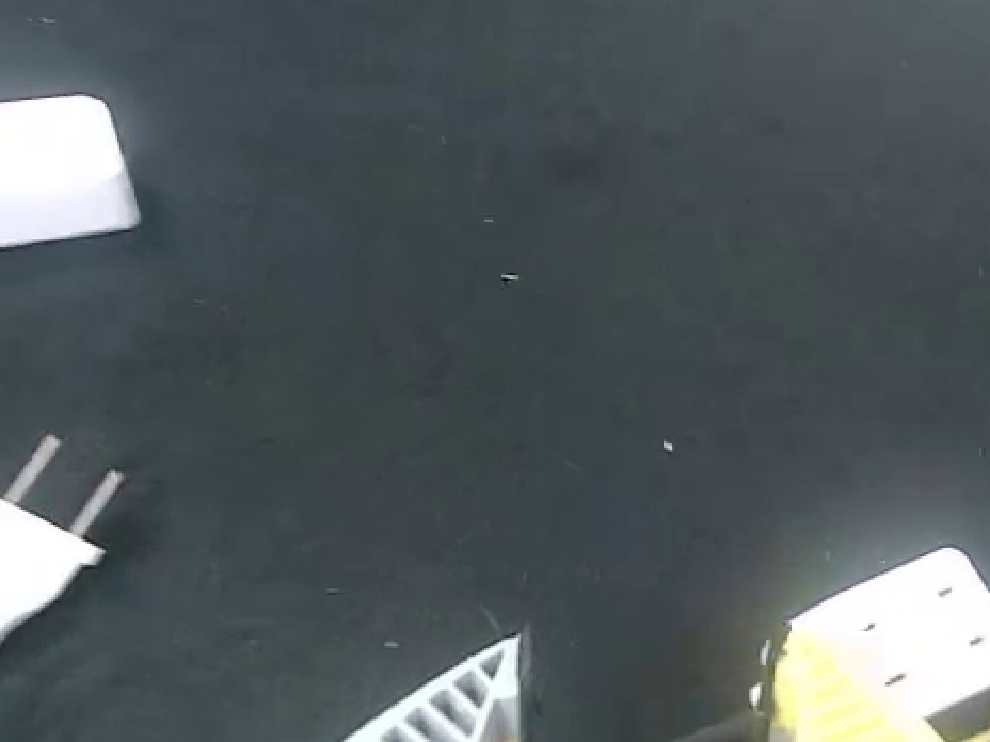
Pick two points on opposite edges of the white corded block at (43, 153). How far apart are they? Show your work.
True size ~ 3.3 cm
Endpoints: (38, 101), (53, 239)
Size in the image = sqrt((53 - 38)**2 + (239 - 101)**2) = 139 px
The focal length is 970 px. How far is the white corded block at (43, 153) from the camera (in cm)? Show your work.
Depth = focal length * true size / size in the image = 970 * 3.3 / 139 = 23.0 cm
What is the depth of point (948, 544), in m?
0.238
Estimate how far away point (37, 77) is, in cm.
26.7
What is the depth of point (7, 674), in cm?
18.6
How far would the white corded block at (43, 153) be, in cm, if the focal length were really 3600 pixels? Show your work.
Depth = focal length * true size / size in the image = 3600 * 3.3 / 139 = 85.5 cm
